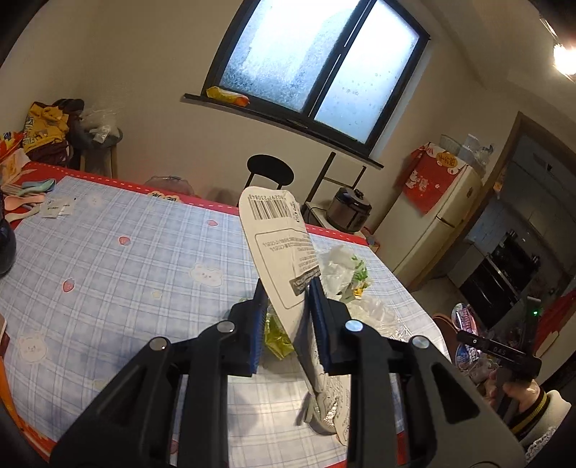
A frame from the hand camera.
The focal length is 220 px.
Camera distance of pixel 411,224? Measure in cm. Roughly 169.7 cm.
What is the direct line distance between the white cardboard package backing at pixel 279,245 and pixel 291,362? Measure in cm. It's about 30.3 cm.
Distance of pixel 390,217 relative to pixel 332,280? Measure in cm. Looks like 187.1 cm.
The white cardboard package backing at pixel 279,245 is how far from the camera? Measure in cm. 11.1 cm from the camera.
the camera and pixel 390,217 less than 80 cm apart? Reply YES or NO. NO
